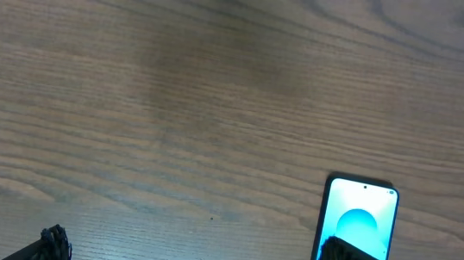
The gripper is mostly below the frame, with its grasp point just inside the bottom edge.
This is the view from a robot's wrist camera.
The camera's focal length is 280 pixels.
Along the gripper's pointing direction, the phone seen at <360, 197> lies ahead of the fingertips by 16 centimeters.
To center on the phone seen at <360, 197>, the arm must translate right.
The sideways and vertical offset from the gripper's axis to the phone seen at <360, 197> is 17 centimeters right and 9 centimeters down.
